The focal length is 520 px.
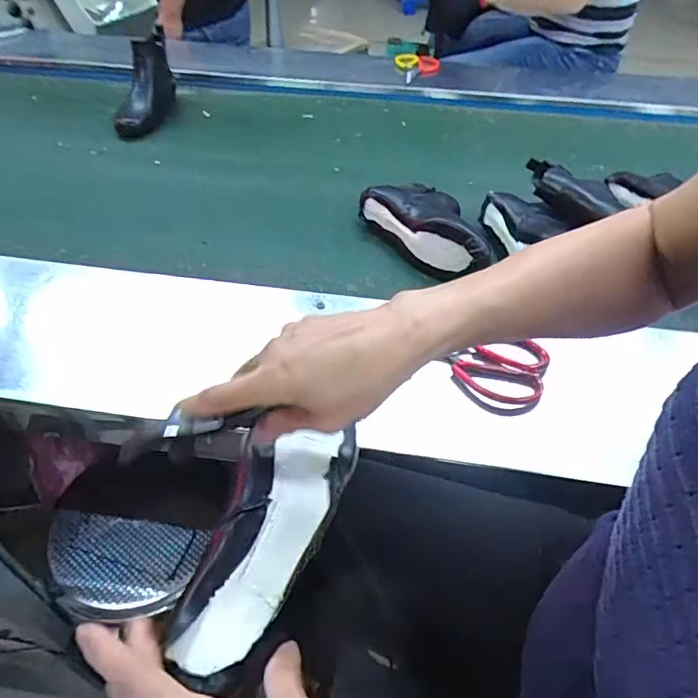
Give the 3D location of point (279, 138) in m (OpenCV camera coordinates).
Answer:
(-0.138, -0.415, 1.030)

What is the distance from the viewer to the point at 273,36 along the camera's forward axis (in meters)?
1.59

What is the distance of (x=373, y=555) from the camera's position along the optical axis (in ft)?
1.68

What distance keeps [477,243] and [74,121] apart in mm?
872

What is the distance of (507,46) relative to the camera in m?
1.35

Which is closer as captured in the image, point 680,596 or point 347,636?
point 680,596

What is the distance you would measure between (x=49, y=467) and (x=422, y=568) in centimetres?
71.9

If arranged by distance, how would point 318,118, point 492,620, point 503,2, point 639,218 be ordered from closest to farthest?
point 639,218 → point 492,620 → point 318,118 → point 503,2

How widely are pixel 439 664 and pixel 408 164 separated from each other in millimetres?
814

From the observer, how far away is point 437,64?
1.25m

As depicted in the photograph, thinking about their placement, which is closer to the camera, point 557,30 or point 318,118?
point 318,118

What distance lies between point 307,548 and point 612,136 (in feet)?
3.78

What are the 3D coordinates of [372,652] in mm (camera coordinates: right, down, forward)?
(22, 288, 494)

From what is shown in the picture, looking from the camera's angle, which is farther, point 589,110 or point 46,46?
point 46,46

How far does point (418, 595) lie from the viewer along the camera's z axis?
19.78 inches

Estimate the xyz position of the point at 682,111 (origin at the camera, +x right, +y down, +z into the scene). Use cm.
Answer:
(74.6, -53.0, 116.7)

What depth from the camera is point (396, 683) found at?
475 mm

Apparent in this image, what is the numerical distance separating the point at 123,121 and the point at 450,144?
65.6cm

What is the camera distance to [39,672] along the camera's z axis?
1005 millimetres

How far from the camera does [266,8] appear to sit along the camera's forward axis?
58.15 inches

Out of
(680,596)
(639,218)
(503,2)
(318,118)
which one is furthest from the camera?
(503,2)

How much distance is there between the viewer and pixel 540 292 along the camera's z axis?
31.6 centimetres

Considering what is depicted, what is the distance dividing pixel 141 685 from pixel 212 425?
0.14 metres
